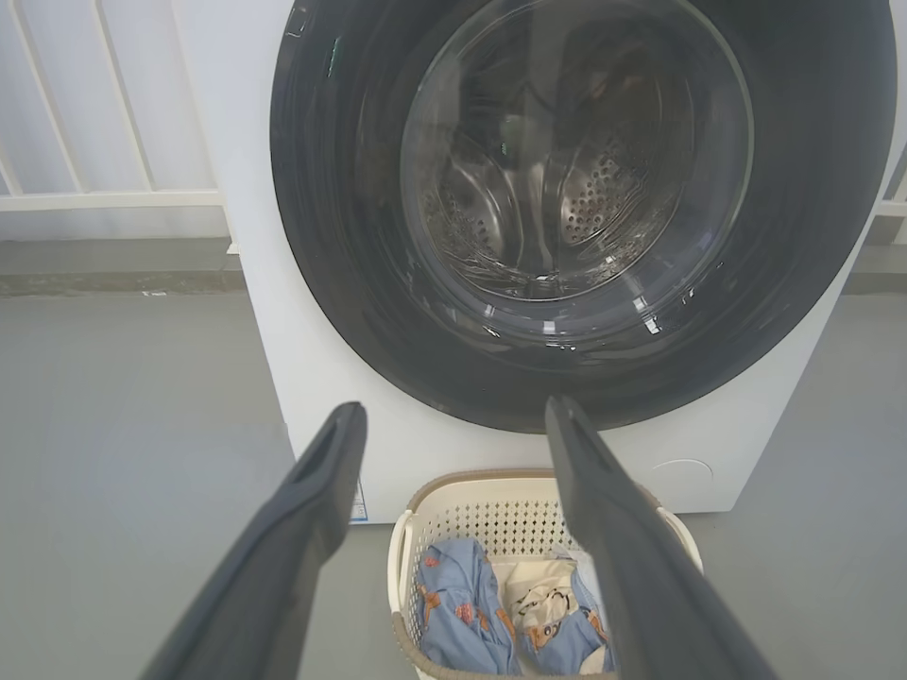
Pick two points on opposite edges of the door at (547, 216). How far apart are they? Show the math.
True size ≈ 46.2 cm
Edges: (282, 216), (867, 216)
Size in pixels = 867 − 282 = 585 px
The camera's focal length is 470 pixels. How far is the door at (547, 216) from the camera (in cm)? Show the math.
Depth = focal length × true size ÷ size in pixels = 470 × 46.2 ÷ 585 = 37.1 cm
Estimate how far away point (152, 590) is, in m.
0.541
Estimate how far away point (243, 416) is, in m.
0.802
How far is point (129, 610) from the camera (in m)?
0.520
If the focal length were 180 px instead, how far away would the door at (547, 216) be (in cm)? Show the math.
Depth = focal length × true size ÷ size in pixels = 180 × 46.2 ÷ 585 = 14.2 cm
